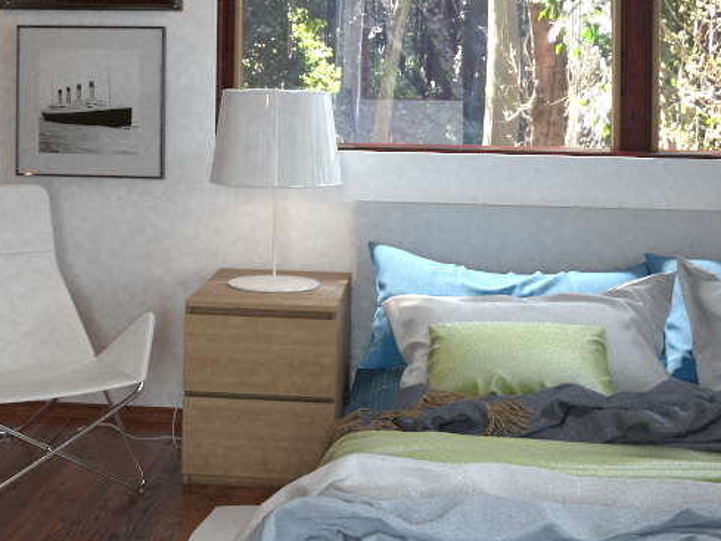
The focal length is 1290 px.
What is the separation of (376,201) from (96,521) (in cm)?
138

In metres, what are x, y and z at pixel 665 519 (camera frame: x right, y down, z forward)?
(0.54, 0.43, 2.45)

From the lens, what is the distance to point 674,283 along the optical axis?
156 inches

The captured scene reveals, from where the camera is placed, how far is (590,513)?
8.22ft

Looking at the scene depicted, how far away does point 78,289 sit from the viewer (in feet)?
14.1

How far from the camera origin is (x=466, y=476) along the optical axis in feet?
8.43

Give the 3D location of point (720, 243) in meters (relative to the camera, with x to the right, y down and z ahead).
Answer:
(1.11, -0.09, 4.12)

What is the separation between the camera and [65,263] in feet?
14.1

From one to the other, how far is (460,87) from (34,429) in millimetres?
1773

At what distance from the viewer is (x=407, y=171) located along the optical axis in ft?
13.7

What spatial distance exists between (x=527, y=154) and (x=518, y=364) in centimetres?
100

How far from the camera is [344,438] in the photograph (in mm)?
2919

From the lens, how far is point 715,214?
4110 millimetres

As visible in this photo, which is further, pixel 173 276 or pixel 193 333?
pixel 173 276

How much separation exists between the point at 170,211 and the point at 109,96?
43 centimetres

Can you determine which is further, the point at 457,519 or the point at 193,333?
the point at 193,333

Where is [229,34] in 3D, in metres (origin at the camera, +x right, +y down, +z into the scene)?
(-0.44, -0.79, 4.28)

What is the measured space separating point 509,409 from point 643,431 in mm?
324

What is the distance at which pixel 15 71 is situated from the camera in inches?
166

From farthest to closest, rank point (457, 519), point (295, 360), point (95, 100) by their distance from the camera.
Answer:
point (95, 100) → point (295, 360) → point (457, 519)

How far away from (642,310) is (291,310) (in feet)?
3.18

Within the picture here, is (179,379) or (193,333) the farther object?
(179,379)

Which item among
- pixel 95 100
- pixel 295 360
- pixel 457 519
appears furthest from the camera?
pixel 95 100
